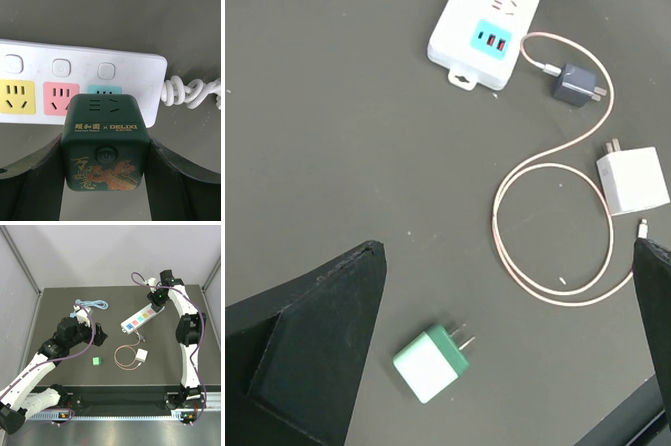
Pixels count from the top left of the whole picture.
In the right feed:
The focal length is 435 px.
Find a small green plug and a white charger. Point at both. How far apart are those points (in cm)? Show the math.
Small green plug: at (430, 362), depth ≈ 32.3 cm
White charger: at (633, 179), depth ≈ 40.6 cm
Difference across the image ≈ 22.4 cm
Depth difference = 40.6 - 32.3 = 8.3 cm
Distance = √(difference across the image² + depth difference²) = √(22.4² + 8.3²) = 23.9 cm
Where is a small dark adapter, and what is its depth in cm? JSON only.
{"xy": [575, 83], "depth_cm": 41.4}
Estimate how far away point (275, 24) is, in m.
0.38
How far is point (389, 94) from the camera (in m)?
0.39
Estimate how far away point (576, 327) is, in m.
0.39
